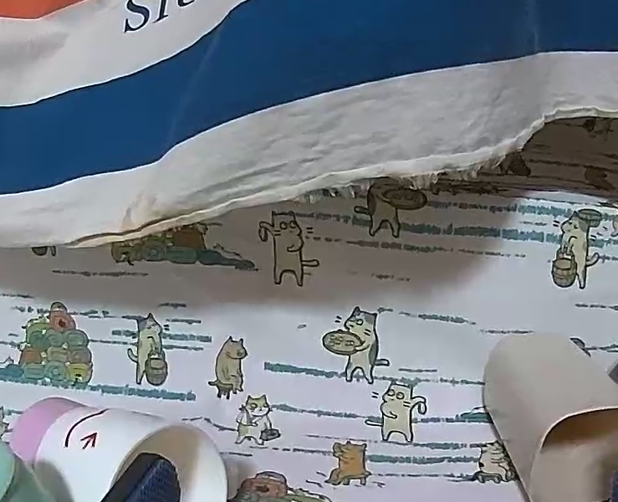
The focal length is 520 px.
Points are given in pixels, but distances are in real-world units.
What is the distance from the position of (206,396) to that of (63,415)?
0.455ft

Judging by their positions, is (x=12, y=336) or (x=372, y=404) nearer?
(x=372, y=404)

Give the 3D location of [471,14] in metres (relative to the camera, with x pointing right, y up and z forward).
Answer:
(0.069, 0.110, 0.209)

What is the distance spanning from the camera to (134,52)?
11.71 inches

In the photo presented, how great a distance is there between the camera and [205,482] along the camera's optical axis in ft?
0.795

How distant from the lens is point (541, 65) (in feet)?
0.842

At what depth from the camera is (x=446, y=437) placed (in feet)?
1.022

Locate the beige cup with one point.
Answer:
(562, 421)

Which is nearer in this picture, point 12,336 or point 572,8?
point 572,8

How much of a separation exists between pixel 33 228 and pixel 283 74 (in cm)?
18.6

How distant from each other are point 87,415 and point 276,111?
0.168m

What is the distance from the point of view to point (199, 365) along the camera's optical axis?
1.203ft

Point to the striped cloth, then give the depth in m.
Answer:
(310,2), 0.217 m

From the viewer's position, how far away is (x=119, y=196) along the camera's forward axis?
284 mm

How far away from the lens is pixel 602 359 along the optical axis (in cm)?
32.3

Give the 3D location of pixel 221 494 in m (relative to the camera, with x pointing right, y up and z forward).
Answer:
(-0.048, -0.120, 0.238)

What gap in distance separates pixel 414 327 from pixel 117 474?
0.735 ft

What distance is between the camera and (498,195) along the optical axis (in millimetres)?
326

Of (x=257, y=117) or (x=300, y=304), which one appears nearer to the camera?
(x=257, y=117)
